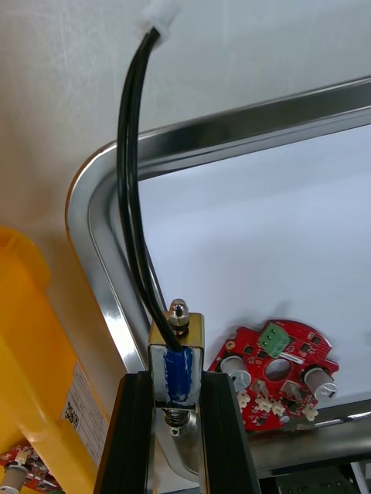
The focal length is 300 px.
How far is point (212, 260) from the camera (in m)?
0.176
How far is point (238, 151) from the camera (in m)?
0.149
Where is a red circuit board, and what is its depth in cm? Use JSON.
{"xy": [246, 343], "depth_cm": 19.7}
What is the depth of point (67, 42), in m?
0.131
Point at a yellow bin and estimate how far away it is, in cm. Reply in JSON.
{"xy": [39, 373], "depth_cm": 14.0}
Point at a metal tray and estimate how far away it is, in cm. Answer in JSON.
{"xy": [92, 214], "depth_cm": 13.5}
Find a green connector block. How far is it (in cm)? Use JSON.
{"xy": [273, 340], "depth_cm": 18.7}
